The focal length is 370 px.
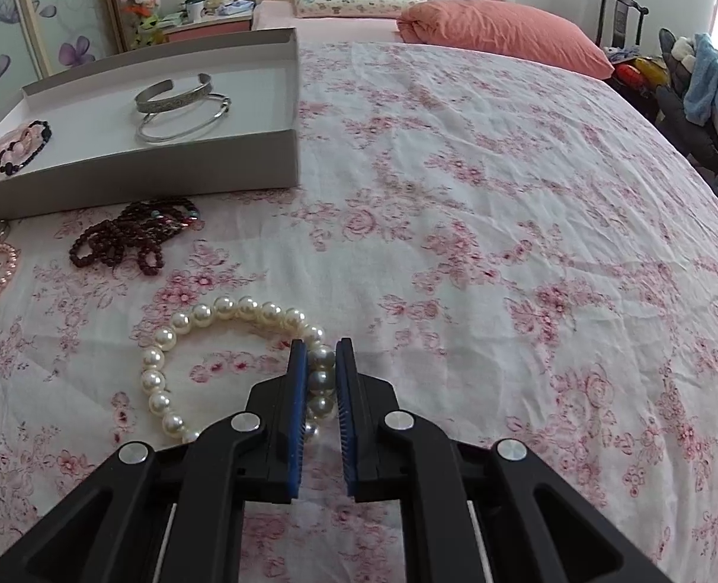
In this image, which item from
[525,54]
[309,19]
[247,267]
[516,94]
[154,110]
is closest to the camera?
[247,267]

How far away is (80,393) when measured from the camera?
110mm

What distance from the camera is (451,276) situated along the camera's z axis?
157mm

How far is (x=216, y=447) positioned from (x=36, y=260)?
17.1cm

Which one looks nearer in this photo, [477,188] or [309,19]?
[477,188]

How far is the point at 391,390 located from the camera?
3.82 inches

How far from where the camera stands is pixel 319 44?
0.329 m

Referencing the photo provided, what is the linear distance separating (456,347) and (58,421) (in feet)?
0.529

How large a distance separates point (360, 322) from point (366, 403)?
53mm

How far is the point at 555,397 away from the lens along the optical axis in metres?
0.127

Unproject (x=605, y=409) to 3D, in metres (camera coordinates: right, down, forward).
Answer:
(0.105, 0.052, 0.123)

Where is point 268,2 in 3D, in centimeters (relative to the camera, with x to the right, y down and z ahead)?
(-45.5, -156.2, 147.6)

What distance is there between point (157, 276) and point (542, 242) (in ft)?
0.622

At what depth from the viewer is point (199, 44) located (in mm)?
262

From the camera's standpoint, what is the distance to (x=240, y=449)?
0.072 meters

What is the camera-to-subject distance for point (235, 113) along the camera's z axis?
0.225m

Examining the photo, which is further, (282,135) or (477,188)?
(477,188)

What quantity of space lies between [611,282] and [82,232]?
28.9 cm

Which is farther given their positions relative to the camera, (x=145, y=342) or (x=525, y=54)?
(x=525, y=54)

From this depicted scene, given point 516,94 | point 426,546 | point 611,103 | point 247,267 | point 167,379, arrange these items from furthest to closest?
point 611,103 > point 516,94 > point 247,267 > point 167,379 > point 426,546

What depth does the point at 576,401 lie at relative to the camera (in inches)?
4.94

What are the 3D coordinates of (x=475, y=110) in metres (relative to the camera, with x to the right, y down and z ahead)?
(0.096, -0.140, 0.255)

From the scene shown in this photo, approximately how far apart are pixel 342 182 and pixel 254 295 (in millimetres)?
82
